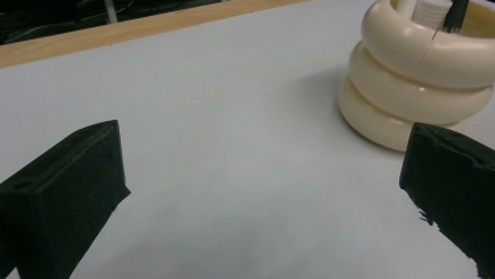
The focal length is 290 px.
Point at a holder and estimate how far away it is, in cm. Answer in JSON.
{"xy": [424, 74], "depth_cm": 18.2}
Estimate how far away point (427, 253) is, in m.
0.177
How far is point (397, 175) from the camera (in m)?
0.218
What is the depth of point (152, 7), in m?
1.899
